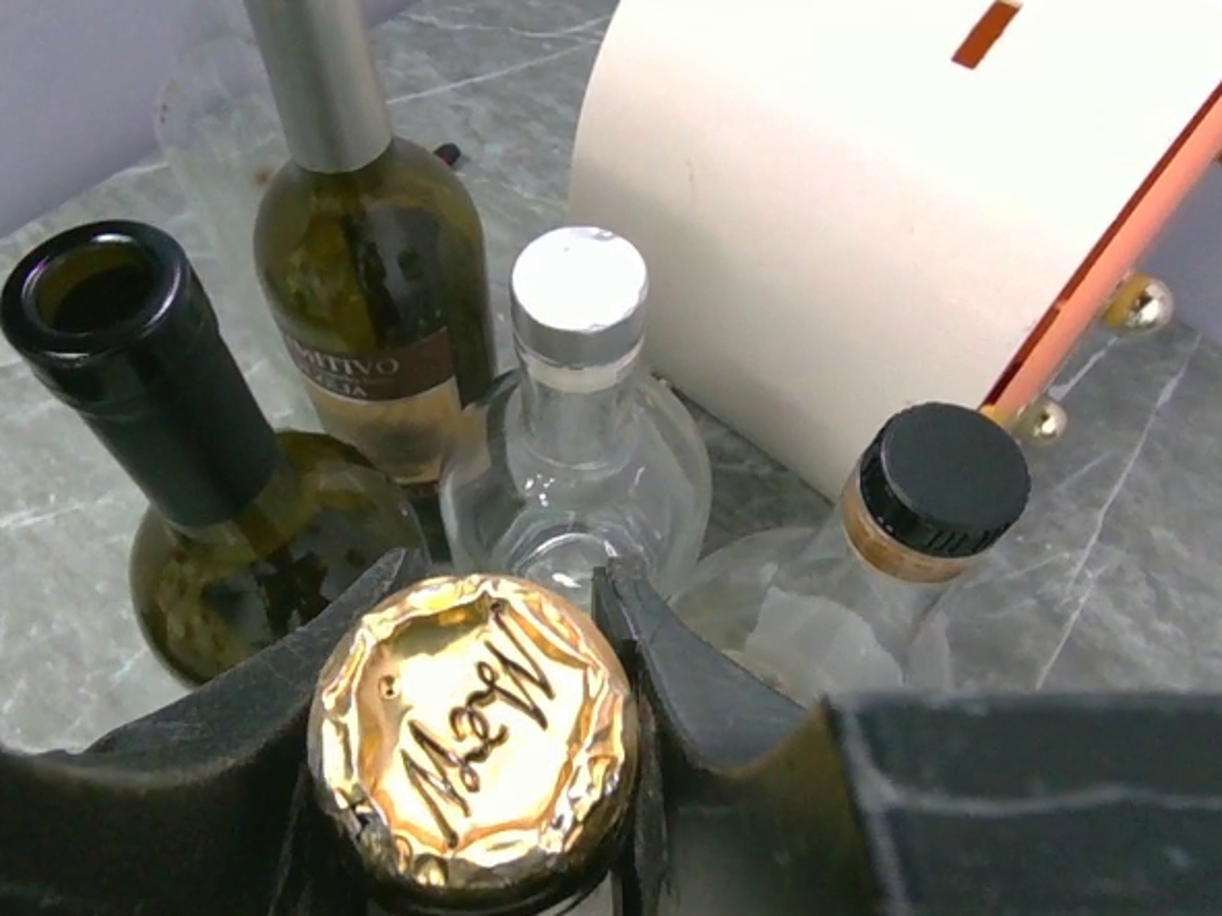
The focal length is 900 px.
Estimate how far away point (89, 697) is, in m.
0.40
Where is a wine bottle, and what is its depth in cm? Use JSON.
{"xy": [369, 224], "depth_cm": 25.8}
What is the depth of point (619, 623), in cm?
11.2
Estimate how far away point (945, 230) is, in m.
0.25
